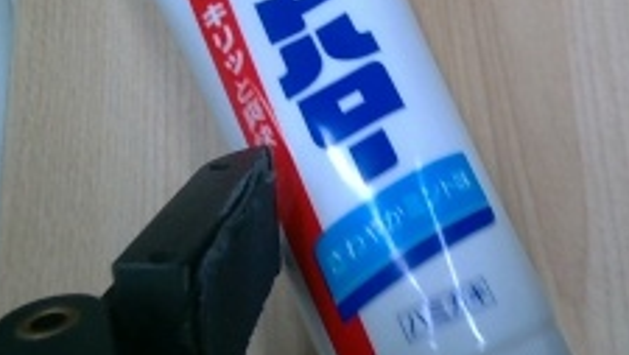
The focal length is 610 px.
Tell me how far into the scene the spot at (300, 116) sits, measured from the camera. Answer: It's 110 mm away.
Going by depth from the camera, is the spot at (339, 334) the nearer one relative to the spot at (202, 51)? Answer: Yes
From the camera's point of view, which is nearer: the spot at (107, 216) or the spot at (314, 68)? Answer: The spot at (314, 68), it seems.
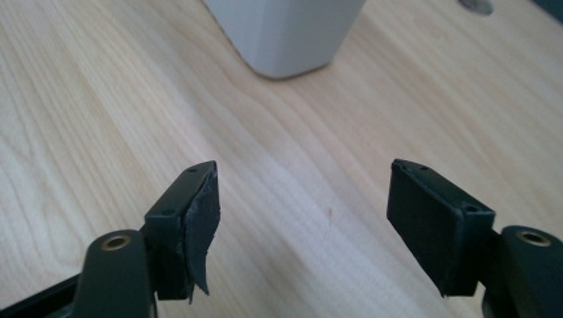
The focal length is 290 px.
Tell me how far into the scene the spot at (182, 137) sits, measured from the camera. Answer: It's 154 mm away.
Going by depth from the camera, is the spot at (549, 231) the nearer one relative to the spot at (59, 146)? Answer: No
From the camera's point of view, which is nearer: the spot at (477, 89) or the spot at (72, 211)? Answer: The spot at (72, 211), it seems.
